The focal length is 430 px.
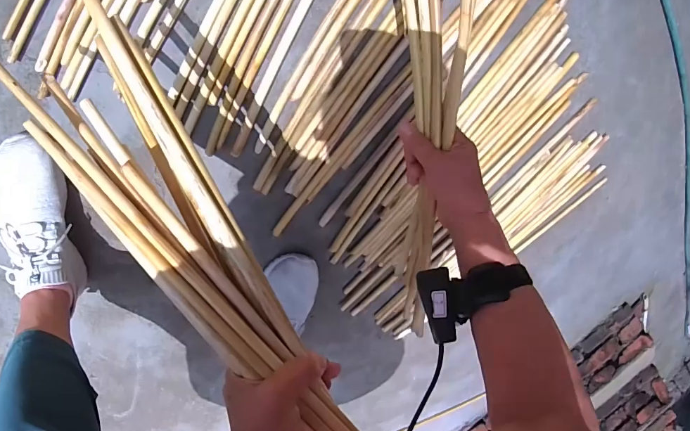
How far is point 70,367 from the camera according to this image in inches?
14.02

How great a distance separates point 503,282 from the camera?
0.358m

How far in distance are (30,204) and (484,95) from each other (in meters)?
0.607

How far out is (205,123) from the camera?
0.479 metres

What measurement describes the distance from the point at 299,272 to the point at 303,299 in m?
0.050

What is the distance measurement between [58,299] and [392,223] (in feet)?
1.605

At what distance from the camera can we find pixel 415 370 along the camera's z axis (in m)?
1.047

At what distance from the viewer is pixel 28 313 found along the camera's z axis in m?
0.367

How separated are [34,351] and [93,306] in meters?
0.251

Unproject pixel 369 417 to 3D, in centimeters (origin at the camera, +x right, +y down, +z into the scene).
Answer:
(8.3, 54.7, 109.7)

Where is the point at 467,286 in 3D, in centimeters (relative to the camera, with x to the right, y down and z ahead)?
(11.2, 6.0, 37.9)

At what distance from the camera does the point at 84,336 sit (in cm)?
58.8

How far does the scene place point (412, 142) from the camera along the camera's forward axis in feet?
1.391

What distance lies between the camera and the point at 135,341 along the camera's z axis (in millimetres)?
647

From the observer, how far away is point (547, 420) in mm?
282

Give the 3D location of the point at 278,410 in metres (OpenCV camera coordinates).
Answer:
(-0.040, 0.124, 0.254)
